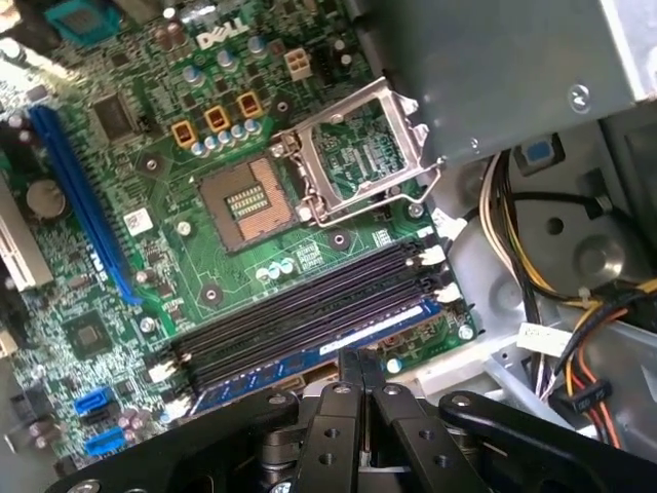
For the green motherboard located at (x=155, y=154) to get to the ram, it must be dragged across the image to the right.
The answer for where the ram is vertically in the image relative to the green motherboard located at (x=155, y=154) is down.
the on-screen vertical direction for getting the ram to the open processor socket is up
